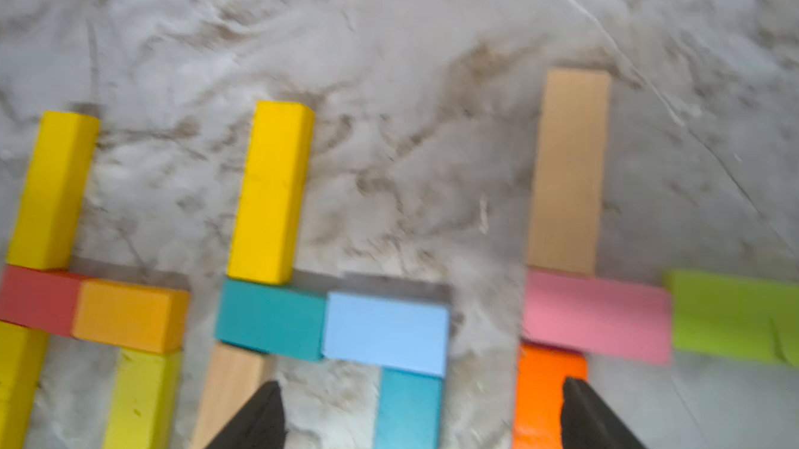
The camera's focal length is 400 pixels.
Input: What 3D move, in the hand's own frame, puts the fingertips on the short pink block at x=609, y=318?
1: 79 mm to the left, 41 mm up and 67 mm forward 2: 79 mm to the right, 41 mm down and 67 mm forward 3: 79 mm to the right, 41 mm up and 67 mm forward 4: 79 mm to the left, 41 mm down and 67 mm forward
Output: 2
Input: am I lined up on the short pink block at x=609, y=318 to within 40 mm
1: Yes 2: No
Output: 2
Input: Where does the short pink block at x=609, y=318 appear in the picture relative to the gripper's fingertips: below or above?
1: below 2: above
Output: 2
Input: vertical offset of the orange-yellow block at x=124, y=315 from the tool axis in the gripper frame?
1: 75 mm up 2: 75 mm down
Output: 2
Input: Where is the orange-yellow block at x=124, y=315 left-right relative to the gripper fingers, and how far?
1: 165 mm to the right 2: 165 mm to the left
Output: 2
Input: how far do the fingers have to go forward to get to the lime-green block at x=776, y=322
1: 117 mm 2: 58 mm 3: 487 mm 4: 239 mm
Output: 2
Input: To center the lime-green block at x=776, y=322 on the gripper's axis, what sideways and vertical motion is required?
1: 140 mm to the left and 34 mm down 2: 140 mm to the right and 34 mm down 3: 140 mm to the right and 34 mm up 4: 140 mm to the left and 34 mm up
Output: 2
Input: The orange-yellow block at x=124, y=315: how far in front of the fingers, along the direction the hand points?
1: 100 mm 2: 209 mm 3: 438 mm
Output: 1
